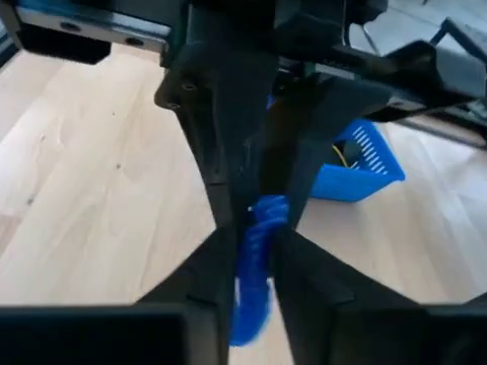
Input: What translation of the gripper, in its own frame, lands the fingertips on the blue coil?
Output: 0.2 inches to the right, 0.3 inches up, 0.2 inches forward
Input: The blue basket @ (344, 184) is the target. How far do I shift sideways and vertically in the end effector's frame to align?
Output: 4.1 inches to the right, 2.3 inches down
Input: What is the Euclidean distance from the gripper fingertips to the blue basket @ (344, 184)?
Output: 9.3 inches
